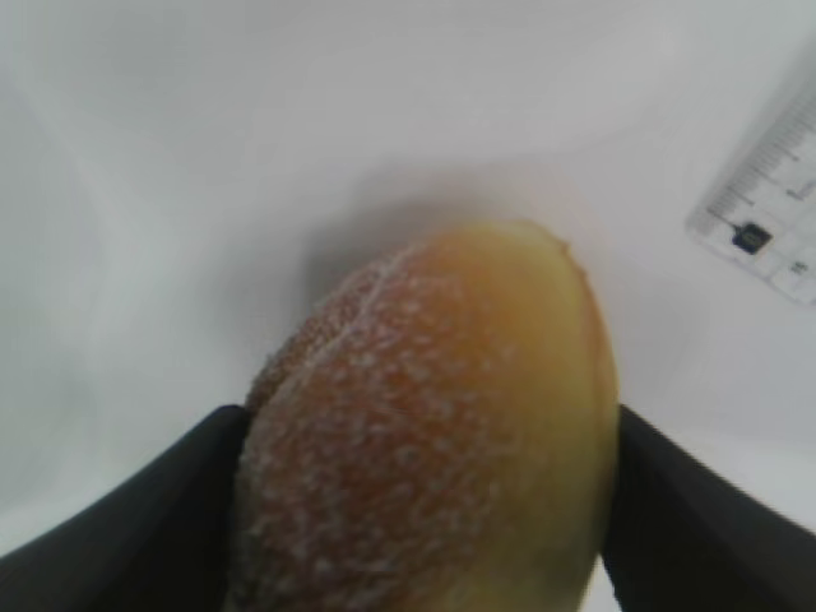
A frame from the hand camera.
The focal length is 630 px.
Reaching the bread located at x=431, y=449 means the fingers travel 0.001 m right, 0.023 m up and 0.032 m back.
